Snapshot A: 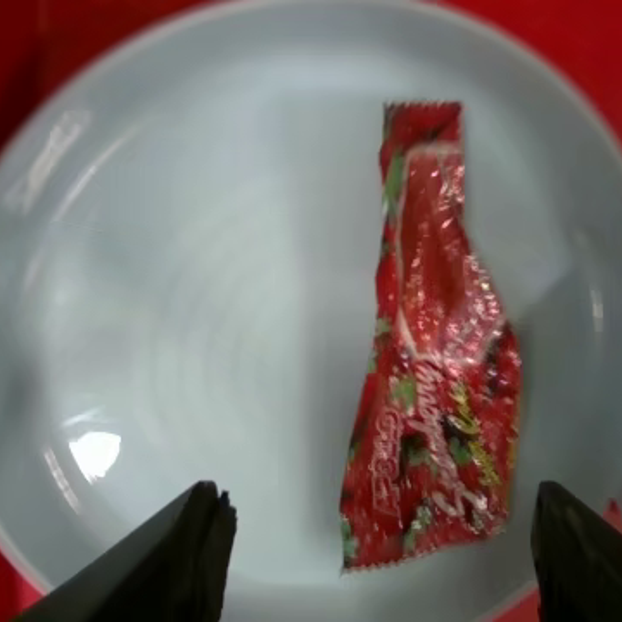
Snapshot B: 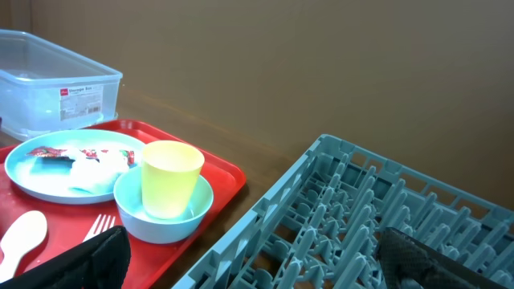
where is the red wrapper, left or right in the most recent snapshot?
left
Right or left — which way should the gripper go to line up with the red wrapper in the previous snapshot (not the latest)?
right
